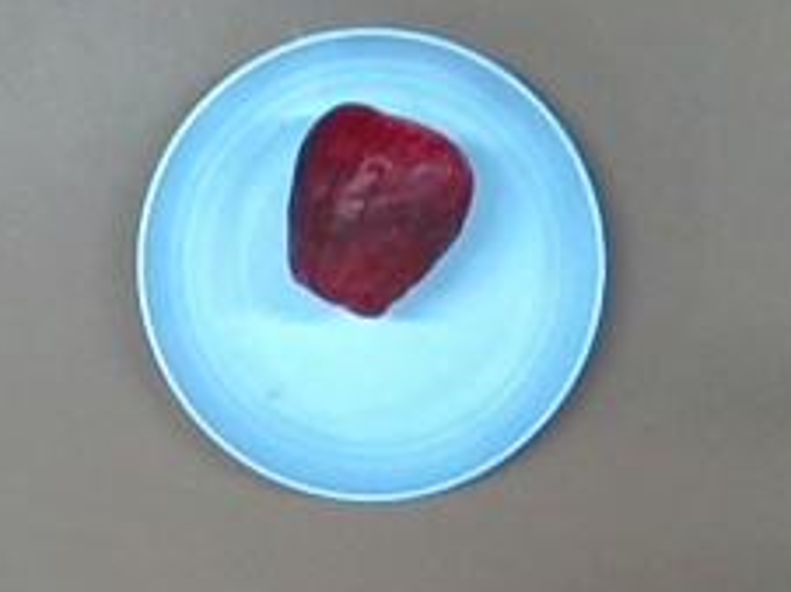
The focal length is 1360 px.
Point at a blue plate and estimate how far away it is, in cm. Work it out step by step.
Pixel: (341, 404)
Edge pixels: (371, 29), (371, 499)
Span in pixels = 499 - 29 = 470 px
Real span ≈ 20.0 cm
Depth = focal length × real span / span in pixels = 1360 × 20.0 / 470 = 57.9 cm
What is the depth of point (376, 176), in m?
0.525
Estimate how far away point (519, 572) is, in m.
0.626
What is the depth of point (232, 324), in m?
0.601
